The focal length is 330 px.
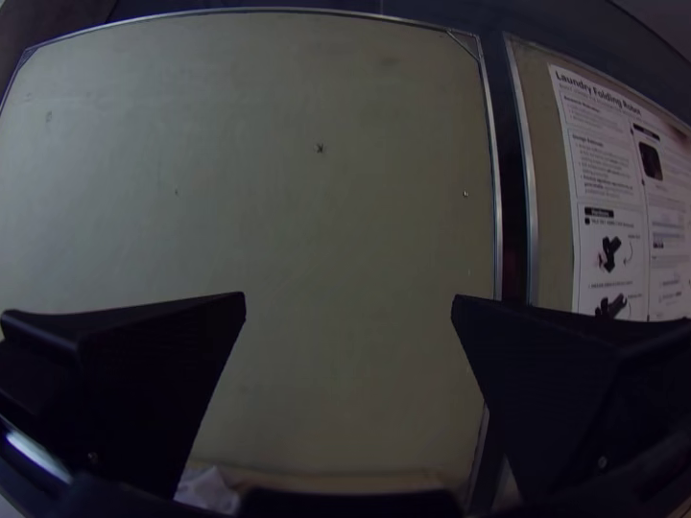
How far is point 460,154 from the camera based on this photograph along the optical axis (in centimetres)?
64.5

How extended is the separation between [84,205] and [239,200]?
1.290 feet

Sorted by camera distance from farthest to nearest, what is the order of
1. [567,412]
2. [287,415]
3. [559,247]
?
[559,247] → [287,415] → [567,412]

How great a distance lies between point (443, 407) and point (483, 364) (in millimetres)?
612

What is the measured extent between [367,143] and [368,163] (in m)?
0.044

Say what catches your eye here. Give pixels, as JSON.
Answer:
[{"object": "shirt", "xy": [208, 486]}]

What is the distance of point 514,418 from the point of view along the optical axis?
0.070 m

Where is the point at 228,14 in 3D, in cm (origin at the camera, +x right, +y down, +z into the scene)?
(-30.2, -60.6, 62.5)

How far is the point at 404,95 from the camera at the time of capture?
0.645 m

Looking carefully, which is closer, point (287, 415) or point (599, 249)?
point (287, 415)

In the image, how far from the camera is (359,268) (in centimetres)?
61.5

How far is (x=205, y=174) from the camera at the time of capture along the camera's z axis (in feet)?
1.979

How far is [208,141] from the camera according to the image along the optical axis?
607 mm

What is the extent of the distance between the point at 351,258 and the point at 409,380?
0.265 meters

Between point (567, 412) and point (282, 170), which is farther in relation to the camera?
point (282, 170)

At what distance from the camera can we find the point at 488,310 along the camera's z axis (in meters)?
0.086

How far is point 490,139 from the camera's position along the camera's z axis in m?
0.647

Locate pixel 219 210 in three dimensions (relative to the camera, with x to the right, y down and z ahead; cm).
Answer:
(-24.5, -8.9, 60.2)
